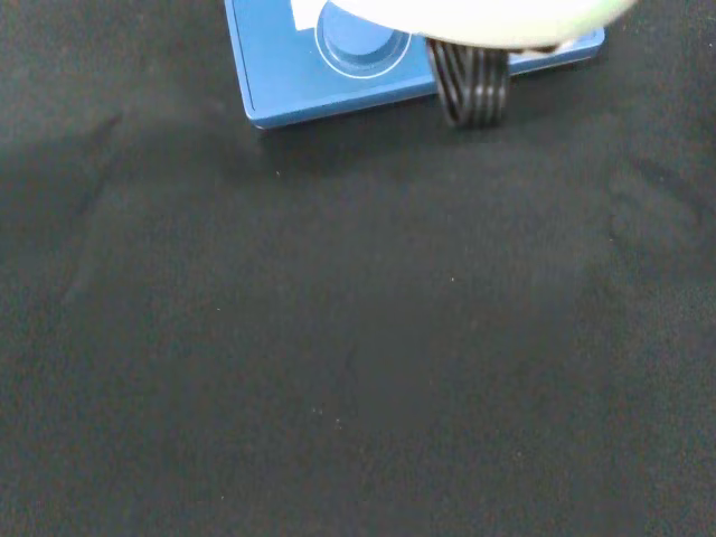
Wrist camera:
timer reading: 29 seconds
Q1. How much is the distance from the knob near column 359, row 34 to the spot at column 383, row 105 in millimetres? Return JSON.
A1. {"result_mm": 36}

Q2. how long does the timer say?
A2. 29 seconds

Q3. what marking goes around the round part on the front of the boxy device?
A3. there's a thin white ring around it.

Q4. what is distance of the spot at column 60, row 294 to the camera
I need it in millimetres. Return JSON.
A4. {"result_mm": 308}

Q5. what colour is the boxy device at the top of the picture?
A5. it's blue.

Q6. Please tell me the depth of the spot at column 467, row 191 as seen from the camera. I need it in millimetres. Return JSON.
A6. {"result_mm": 304}

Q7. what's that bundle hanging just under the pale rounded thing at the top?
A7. it looks like a bunched-up black cable.

